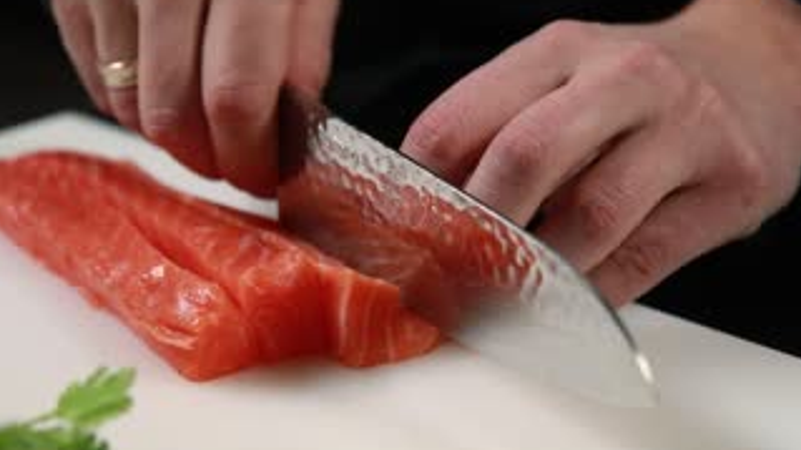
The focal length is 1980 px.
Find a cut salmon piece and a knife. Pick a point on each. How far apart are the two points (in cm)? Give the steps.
Cut salmon piece: at (194, 267), depth ≈ 73.1 cm
Knife: at (450, 257), depth ≈ 68.2 cm
Offset in the image plane ≈ 9.4 cm
Depth offset = 73.1 − 68.2 = 4.9 cm
Distance = √(offset in the image plane² + depth offset²) = √(9.4² + 4.9²) = 10.6 cm
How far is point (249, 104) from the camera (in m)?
0.726
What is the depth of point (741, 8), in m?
0.747
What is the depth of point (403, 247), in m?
0.708
